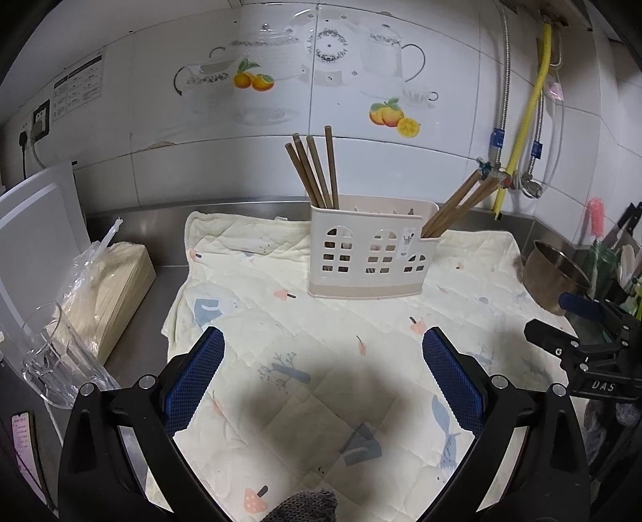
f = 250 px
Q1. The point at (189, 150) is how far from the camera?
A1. about 34.5 cm

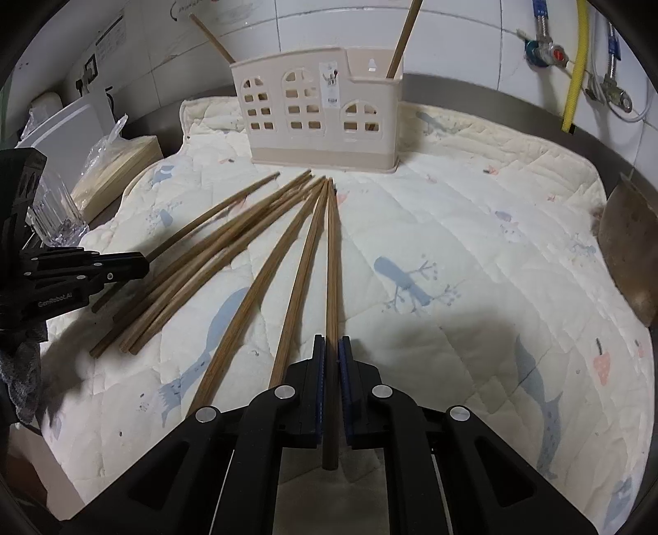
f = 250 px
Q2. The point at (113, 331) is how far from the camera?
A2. about 14.1 cm

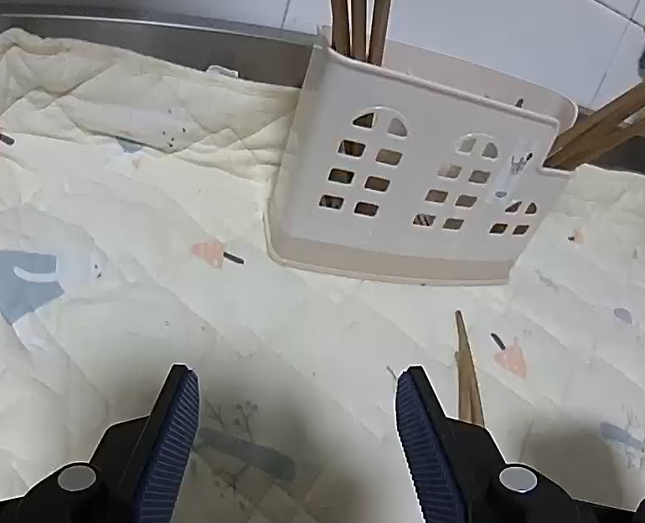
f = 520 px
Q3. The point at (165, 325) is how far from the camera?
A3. about 26.7 cm

